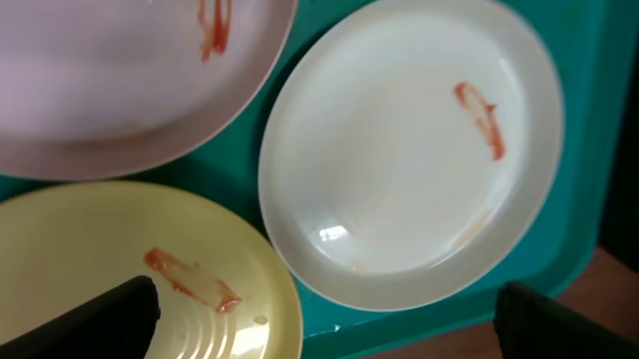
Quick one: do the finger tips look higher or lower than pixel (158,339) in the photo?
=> higher
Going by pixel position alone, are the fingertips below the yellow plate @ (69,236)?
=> yes
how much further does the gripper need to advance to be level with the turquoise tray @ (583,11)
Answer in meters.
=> roughly 0.165 m
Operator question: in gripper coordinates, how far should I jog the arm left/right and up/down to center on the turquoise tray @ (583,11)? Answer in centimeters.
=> right: 15.8 cm, up: 6.7 cm
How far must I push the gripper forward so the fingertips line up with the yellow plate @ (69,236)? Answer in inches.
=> roughly 2.7 in
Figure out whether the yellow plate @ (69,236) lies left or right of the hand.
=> left
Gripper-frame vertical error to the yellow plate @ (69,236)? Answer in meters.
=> down: 0.031 m
